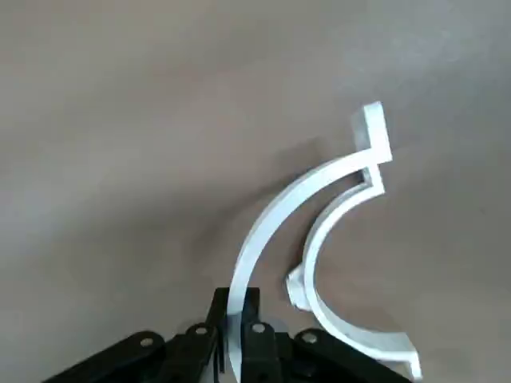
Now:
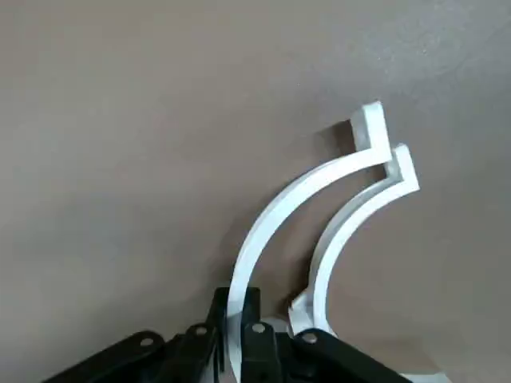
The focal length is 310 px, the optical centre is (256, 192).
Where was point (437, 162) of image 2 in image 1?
[409, 170]
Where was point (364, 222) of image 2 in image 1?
[351, 215]
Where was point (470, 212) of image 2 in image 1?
[434, 210]
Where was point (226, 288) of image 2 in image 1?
on the gripper
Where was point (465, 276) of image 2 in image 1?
[429, 260]
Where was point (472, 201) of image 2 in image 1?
[435, 201]
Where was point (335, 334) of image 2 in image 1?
[326, 302]
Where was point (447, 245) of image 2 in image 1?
[415, 235]
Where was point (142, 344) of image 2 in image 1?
on the gripper
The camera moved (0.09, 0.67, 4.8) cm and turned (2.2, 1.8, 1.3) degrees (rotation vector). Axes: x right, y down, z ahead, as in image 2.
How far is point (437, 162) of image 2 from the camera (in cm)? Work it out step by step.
Same point in image 1: (409, 170)
Lens distortion: small
Corrected for the turn = (409, 170) rotated by (-2.2, -1.8, -1.3) degrees = (396, 179)
Disparity in x = 396 − 437 = -41 px
Pixels from centre = 396 − 256 = 140 px
Depth = (focal length × move right − pixels from centre × move ahead) ÷ disparity = (310 × 0.09 − 140 × 4.8) ÷ (-41) = (27.9 − 672) ÷ (-41) = -644.1 ÷ (-41) = 15.7 cm
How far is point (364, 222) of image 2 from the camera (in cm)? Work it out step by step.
Same point in image 1: (351, 215)
Lens distortion: small
Corrected for the turn = (351, 215) rotated by (-2.2, -1.8, -1.3) degrees = (341, 225)
Disparity in x = 341 − 364 = -23 px
Pixels from centre = 341 − 256 = 85 px
Depth = (focal length × move right − pixels from centre × move ahead) ÷ disparity = (310 × 0.09 − 85 × 4.8) ÷ (-23) = (27.9 − 408) ÷ (-23) = -380.1 ÷ (-23) = 16.5 cm
